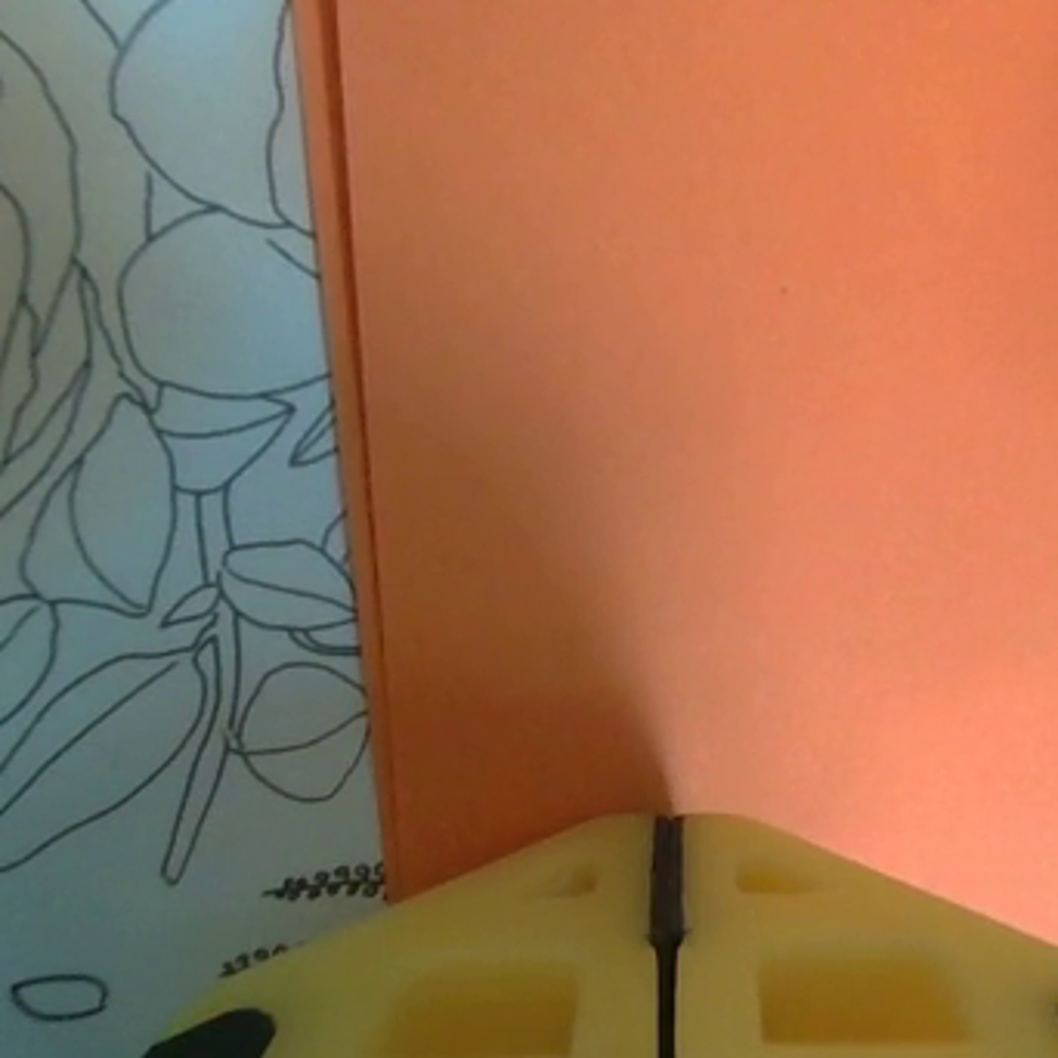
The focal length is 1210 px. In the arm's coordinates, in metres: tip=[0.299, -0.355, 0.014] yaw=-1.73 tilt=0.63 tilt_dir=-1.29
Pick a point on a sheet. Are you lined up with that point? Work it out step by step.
Sheet: at (805, 273)
Where the gripper would land if it went straight down: (656, 862)
Gap right in the picture: about 0.013 m
Gap up in the picture: about 0.046 m
Picture right, in the arm's axes = (cos(yaw), sin(yaw)) = (cos(-1.73), sin(-1.73)) = (-0.159, -0.987)
Picture up, in the arm's axes = (-sin(yaw), cos(yaw)) = (0.987, -0.159)
Move = gap right * picture right + gap up * picture up = 0.013 * (-0.159, -0.987) + 0.046 * (0.987, -0.159) = (0.043, -0.020) m
Goal = tip + move = (0.299, -0.355) + (0.043, -0.020) = (0.342, -0.375) m
Distance to move = sqrt(0.043^2 + (-0.020)^2) = 0.047 m
Lined up (within 0.02 m)? 0.047 >= 0.02, so no
